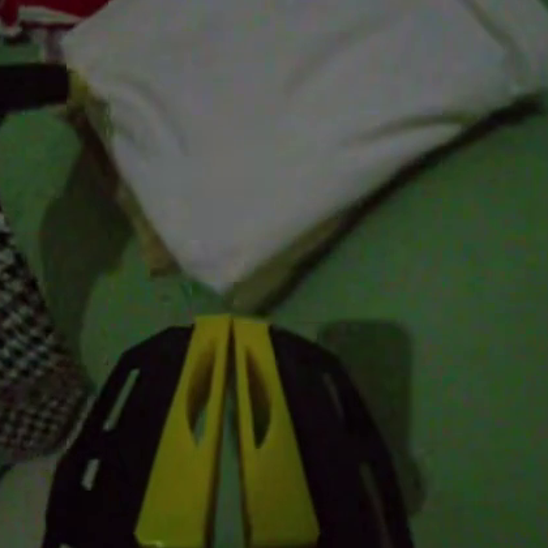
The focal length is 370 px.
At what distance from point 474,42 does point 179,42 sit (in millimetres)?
204

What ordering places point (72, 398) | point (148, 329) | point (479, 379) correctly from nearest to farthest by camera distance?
1. point (479, 379)
2. point (148, 329)
3. point (72, 398)

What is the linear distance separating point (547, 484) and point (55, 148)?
48.1 centimetres

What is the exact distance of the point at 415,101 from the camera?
0.672ft

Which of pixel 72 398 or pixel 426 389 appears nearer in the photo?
pixel 426 389

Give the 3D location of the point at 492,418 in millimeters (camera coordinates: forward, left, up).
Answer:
(173, -123, -74)

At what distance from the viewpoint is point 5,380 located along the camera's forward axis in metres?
0.496

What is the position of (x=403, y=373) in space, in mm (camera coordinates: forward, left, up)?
(197, -75, -54)

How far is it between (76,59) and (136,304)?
233 millimetres

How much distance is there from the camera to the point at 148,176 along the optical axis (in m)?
0.234

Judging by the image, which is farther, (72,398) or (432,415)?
(72,398)

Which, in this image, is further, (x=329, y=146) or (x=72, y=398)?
(x=72, y=398)

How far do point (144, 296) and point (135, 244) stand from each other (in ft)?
0.141

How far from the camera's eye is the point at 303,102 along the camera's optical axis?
0.220m

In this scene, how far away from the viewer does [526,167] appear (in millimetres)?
211

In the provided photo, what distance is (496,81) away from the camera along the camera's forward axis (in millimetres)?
192

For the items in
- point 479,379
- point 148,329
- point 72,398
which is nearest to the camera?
point 479,379

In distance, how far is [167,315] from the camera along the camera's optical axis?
0.824 feet

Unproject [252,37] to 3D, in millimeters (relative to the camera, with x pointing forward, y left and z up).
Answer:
(237, 12, 170)

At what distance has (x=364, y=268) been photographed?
220 mm

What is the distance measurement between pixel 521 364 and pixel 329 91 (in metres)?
0.195

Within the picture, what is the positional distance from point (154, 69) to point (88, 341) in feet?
0.714

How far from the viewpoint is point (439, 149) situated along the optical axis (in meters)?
0.229
